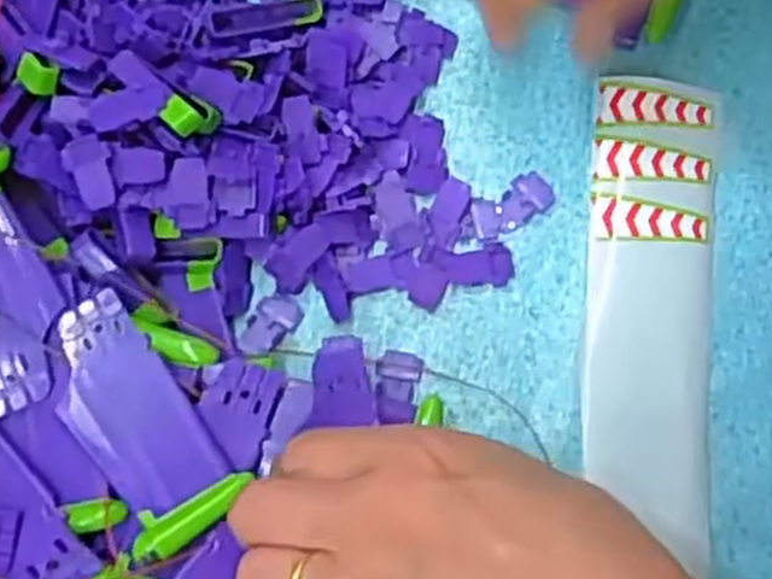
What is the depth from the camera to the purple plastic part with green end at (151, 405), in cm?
33.3
